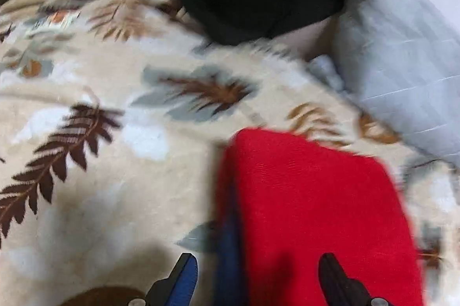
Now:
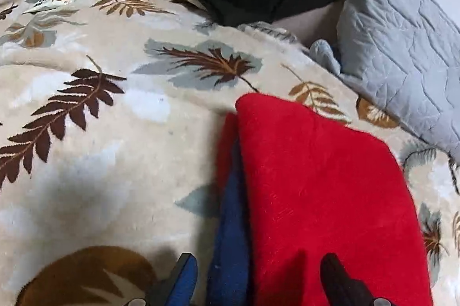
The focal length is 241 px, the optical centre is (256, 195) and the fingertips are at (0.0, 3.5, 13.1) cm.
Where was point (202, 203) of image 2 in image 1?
[202, 242]
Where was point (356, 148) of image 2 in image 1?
[354, 171]
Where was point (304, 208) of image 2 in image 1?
[301, 237]
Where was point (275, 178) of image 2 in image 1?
[271, 209]
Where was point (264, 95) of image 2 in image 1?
[259, 130]
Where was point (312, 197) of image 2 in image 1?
[310, 225]
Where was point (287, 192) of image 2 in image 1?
[283, 221]
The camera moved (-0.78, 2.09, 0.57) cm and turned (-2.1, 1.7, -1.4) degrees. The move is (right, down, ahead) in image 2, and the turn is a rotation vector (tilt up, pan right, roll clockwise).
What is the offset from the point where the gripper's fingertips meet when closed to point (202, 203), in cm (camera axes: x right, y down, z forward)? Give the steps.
Match in image 1: (202, 242)
Lens distortion: small
Corrected for the turn = (202, 242) rotated by (2.1, -1.7, 1.4) degrees = (194, 232)
Shift in y = 232 - 203 = 29 px
Pixels from centre = 232 - 195 = 37 px
Depth = (focal length * move down - pixels from centre * move ahead) / shift = (241 * 2.09 - 37 * 0.57) / 29 = (503.69 - 21.09) / 29 = 482.6 / 29 = 16.6 cm
Right of the camera = (x - centre x) * depth / focal length = (202 - 256) * 16.6 / 241 = -3.7 cm
Down from the camera = (y - centre y) * depth / focal length = (203 - 195) * 16.6 / 241 = 0.6 cm
From the fingertips = (right, down, depth) - fingertips = (-3.7, 0.6, 16.6) - (0.0, 3.5, 13.1) = (-3.7, -2.9, 3.5) cm
Is that point where the fingertips would close? no
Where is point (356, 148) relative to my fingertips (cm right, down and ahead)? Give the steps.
Match in image 1: (354, 171)
Lens distortion: too large to triangulate
Depth: about 21.0 cm
Right of the camera: about 9.4 cm
Down from the camera: about -4.4 cm
From the fingertips = (right, down, depth) - fingertips = (9.4, -4.4, 21.0) - (0.0, 3.5, 13.1) = (9.4, -7.9, 7.9) cm
Is that point where the fingertips would close? no
